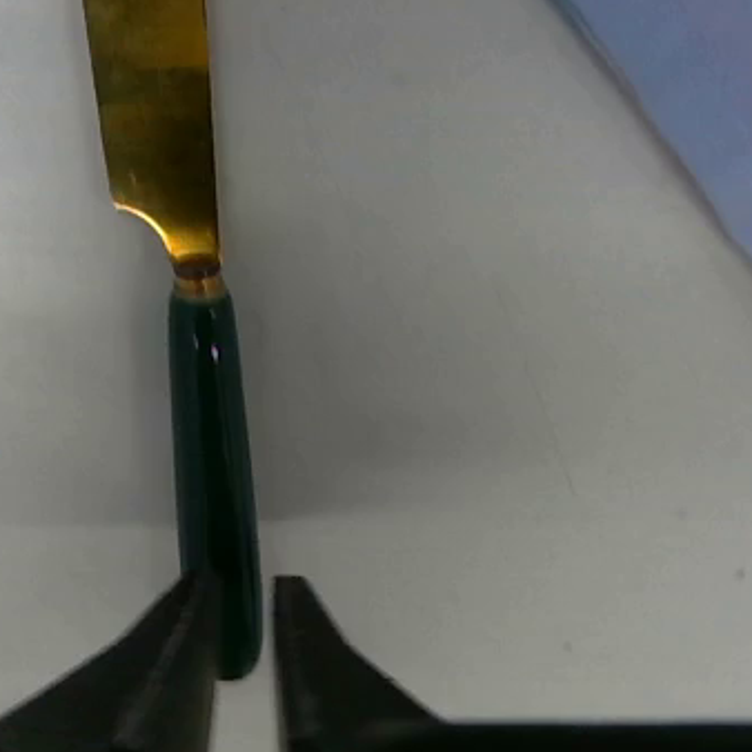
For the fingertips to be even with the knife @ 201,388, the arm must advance two centimetres.
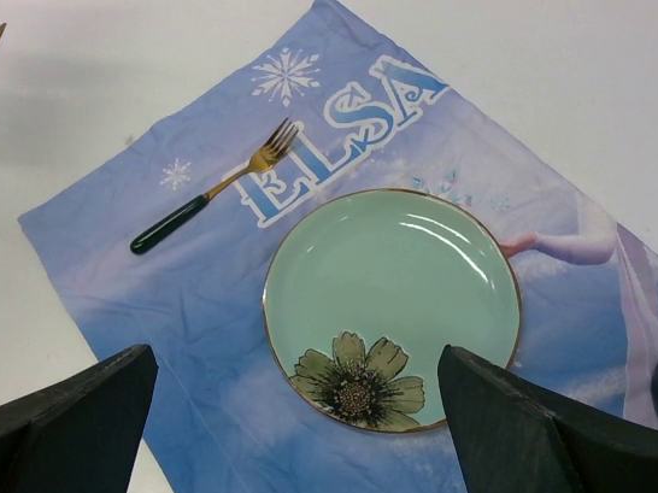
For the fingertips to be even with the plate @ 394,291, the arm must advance seventeen centimetres.
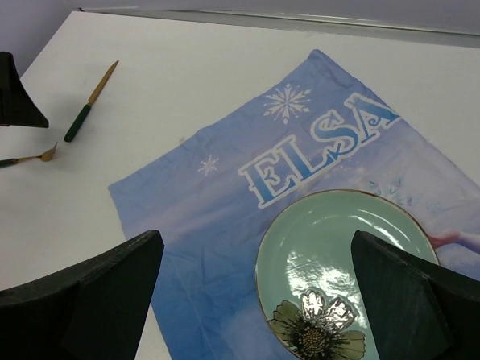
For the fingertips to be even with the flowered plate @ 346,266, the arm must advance nine centimetres.
